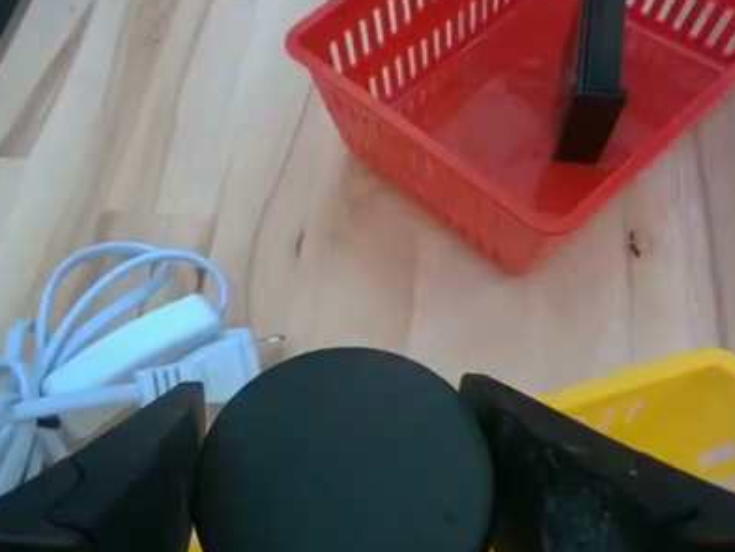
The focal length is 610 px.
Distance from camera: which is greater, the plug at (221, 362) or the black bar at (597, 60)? The black bar
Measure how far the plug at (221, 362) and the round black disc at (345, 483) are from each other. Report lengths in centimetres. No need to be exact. Approximately 10 cm
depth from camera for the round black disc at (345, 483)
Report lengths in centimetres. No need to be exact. Approximately 9 cm
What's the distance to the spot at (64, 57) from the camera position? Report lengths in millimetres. Approximately 291 mm
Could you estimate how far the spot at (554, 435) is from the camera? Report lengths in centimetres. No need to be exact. Approximately 8 cm
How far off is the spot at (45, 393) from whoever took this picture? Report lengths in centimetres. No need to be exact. Approximately 16 cm
